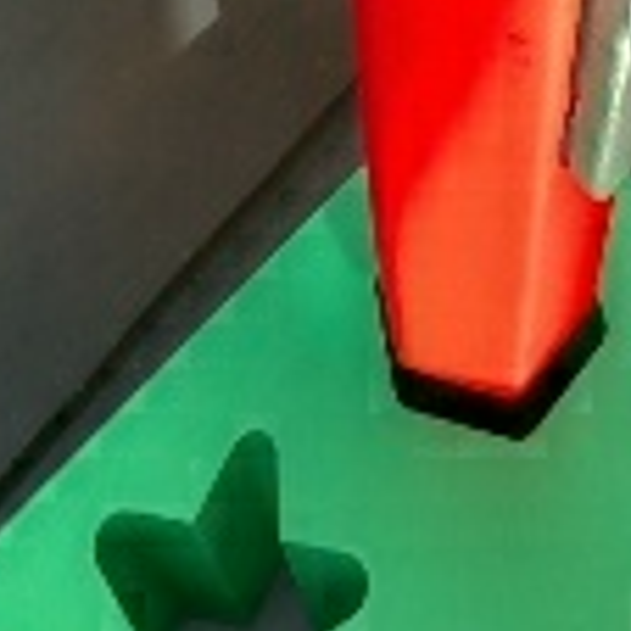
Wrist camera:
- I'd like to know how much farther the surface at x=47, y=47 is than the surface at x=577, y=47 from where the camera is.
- 12.9 cm
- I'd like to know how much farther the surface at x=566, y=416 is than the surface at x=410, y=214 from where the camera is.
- 3.0 cm
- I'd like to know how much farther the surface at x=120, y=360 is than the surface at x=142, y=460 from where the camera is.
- 6.9 cm
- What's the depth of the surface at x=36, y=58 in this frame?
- 24.9 cm
